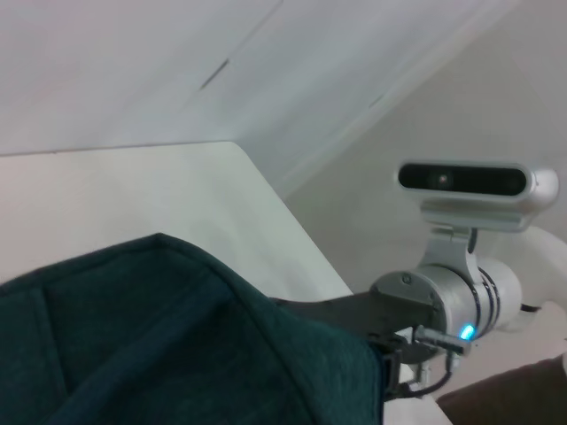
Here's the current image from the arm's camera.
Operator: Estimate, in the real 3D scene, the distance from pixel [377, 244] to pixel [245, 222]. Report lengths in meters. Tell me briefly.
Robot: The estimated distance from pixel [245, 222] to pixel [377, 244] is 1.138 meters.
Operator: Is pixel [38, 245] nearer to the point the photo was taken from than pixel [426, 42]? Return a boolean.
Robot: True
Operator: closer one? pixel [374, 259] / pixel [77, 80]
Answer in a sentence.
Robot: In the depth comparison of pixel [374, 259] and pixel [77, 80], the closer one is pixel [77, 80].
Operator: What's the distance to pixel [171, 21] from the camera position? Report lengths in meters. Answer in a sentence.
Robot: Relative to the camera, pixel [171, 21] sits at a depth of 0.447 meters.
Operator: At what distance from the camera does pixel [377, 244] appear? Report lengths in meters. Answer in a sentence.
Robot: From where the picture was taken, pixel [377, 244] is about 1.789 meters away.
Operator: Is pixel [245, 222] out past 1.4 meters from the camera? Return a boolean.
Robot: False
